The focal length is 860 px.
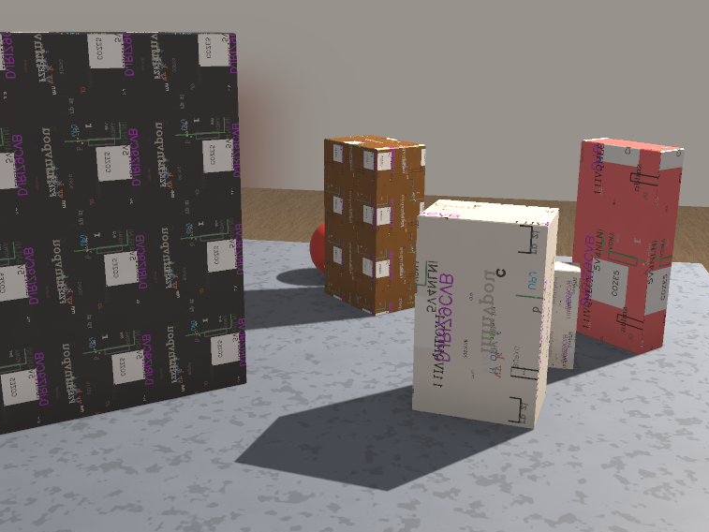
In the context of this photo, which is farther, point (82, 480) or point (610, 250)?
point (610, 250)

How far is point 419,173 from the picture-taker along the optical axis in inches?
35.03

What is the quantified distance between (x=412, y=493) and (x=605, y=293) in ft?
1.149

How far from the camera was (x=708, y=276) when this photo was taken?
1.050 meters

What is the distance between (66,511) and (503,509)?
27.6cm

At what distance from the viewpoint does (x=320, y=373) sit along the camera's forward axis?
755 millimetres

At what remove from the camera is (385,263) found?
2.925ft

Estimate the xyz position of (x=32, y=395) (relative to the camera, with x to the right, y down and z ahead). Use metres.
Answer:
(-0.242, 0.097, 0.643)

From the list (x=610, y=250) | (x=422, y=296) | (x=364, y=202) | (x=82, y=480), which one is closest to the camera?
(x=82, y=480)

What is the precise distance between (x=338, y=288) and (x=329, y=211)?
87 millimetres

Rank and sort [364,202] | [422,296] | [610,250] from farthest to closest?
[364,202] → [610,250] → [422,296]

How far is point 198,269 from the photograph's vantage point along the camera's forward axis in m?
0.684

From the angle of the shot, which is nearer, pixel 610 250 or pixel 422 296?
pixel 422 296

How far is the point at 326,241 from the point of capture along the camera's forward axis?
956 mm

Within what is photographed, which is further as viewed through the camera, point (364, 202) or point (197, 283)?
point (364, 202)

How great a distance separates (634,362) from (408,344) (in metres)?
0.209

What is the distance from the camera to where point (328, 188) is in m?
0.937

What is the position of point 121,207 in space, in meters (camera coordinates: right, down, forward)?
(-0.175, -0.044, 0.642)

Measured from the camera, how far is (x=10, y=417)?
63.9 cm

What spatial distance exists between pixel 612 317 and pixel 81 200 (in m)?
0.496

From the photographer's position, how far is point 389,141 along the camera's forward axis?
90.6cm

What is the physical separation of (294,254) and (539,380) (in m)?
0.545

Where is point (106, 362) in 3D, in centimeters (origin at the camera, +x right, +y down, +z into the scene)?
(-19.3, 7.5, 66.6)
